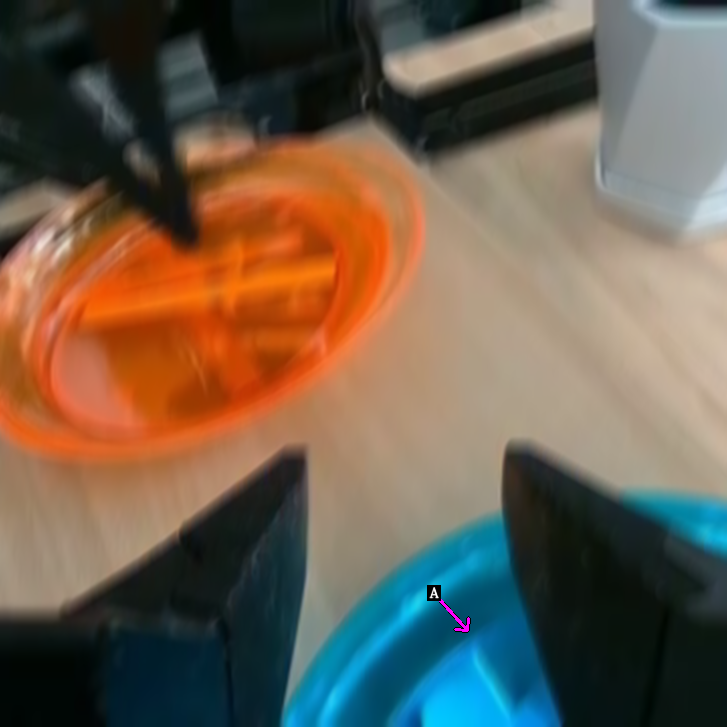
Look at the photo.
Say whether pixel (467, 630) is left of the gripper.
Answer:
no
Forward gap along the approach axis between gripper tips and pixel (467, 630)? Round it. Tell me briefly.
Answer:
Approximately 2 centimetres.
